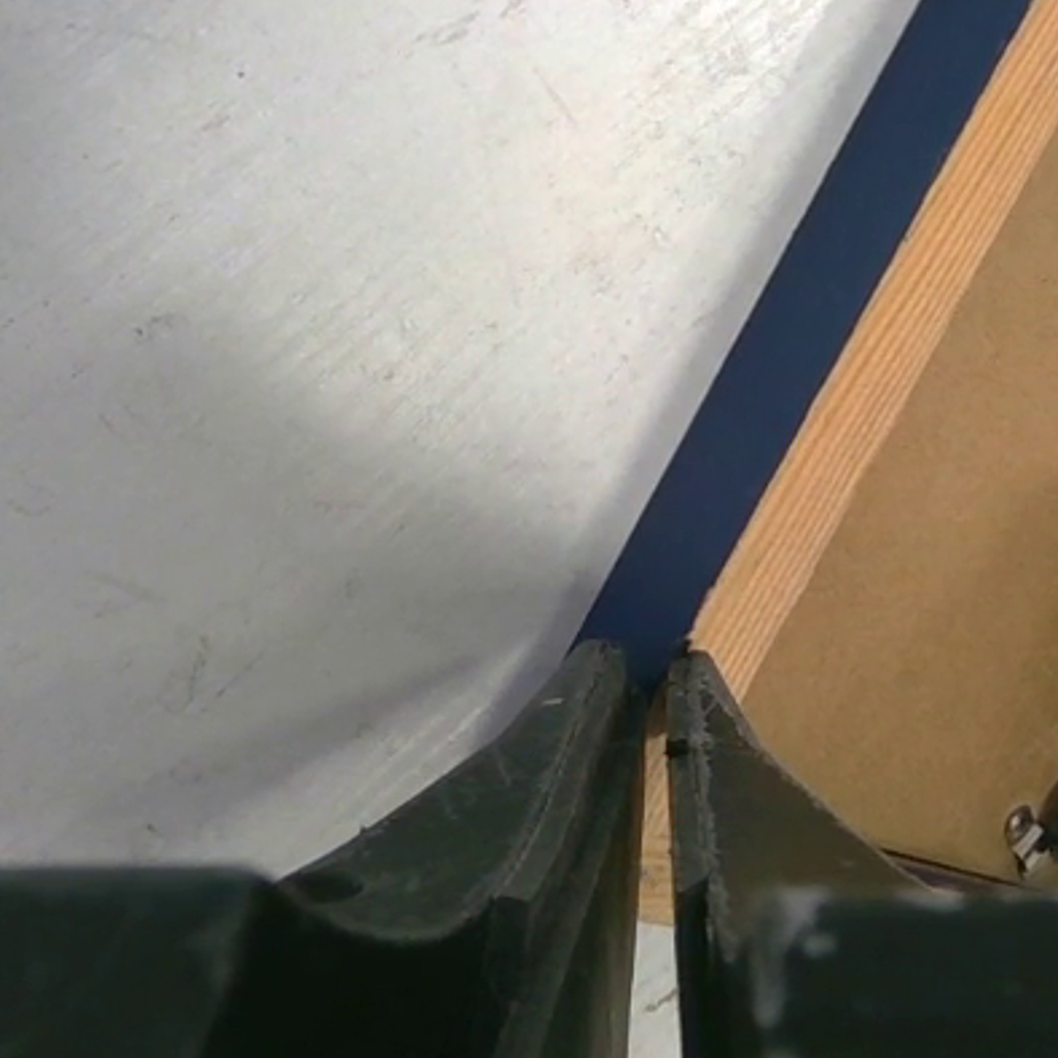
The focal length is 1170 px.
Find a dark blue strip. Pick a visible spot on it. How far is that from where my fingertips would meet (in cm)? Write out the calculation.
Where the fingertips would meet: at (648, 671), depth ~ 14.9 cm
Dark blue strip: at (911, 119), depth ~ 16.0 cm
Ahead = object depth - fingertip depth = 16.0 - 14.9 = 1.1 cm
Right of the fingertips ~ 3.6 cm
Down from the fingertips ~ -7.5 cm
Total distance = sqrt(ahead**2 + right**2 + down**2) = sqrt(1.1**2 + 3.6**2 + (-7.5)**2) = 8.4 cm
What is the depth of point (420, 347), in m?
0.13
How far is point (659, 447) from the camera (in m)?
0.16
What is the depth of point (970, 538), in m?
0.20
